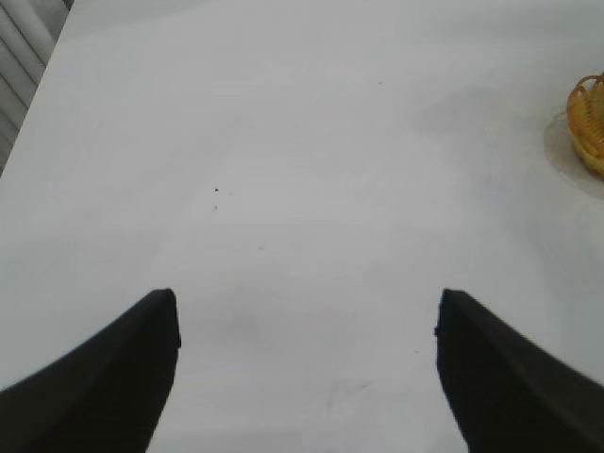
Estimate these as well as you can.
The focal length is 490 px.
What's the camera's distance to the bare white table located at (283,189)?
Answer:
Depth: 44.1 cm.
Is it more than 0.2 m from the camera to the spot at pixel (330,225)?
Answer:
Yep
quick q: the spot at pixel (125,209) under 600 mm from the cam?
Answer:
Yep
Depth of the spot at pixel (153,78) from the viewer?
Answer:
Its depth is about 53.2 cm.
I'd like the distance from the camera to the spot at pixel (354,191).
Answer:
Roughly 43.9 cm.
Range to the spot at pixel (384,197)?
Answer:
About 43.4 cm.
